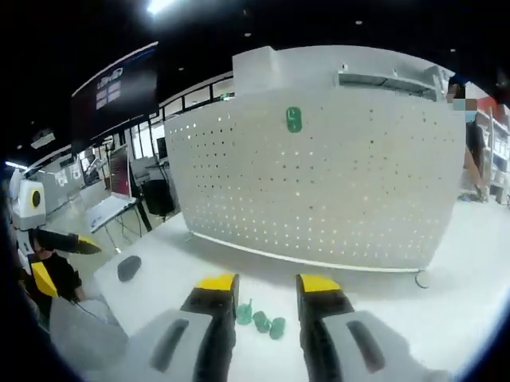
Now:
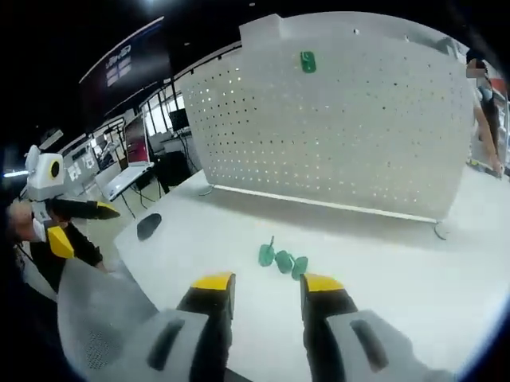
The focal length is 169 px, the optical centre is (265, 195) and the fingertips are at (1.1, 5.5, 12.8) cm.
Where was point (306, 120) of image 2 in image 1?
[288, 180]
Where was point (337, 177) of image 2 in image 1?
[317, 235]
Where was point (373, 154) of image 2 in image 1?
[356, 211]
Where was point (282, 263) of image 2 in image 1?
[260, 323]
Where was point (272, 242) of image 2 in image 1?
[251, 303]
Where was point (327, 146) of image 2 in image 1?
[309, 205]
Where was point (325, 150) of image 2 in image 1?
[306, 209]
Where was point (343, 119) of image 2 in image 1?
[326, 180]
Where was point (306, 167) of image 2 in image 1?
[285, 226]
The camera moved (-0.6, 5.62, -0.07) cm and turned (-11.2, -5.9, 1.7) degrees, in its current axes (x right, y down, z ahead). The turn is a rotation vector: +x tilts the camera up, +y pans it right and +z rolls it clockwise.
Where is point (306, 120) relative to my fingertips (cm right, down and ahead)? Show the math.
Match in image 1: (288, 180)
Lens distortion: too large to triangulate
Estimated depth ≈ 29.3 cm
Right of the camera ≈ 7.8 cm
Down from the camera ≈ -14.3 cm
Offset = (right, down, depth) - fingertips = (7.8, -14.3, 29.3) - (1.1, 5.5, 12.8) = (6.7, -19.8, 16.5) cm
Is that point where the fingertips would close? no
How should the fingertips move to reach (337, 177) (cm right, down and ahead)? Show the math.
Match in image 1: (317, 235)
Lens distortion: too large to triangulate
Estimated depth ≈ 32.7 cm
Right of the camera ≈ 15.0 cm
Down from the camera ≈ -3.8 cm
Offset = (right, down, depth) - fingertips = (15.0, -3.8, 32.7) - (1.1, 5.5, 12.8) = (13.9, -9.3, 19.9) cm
Is that point where the fingertips would close? no
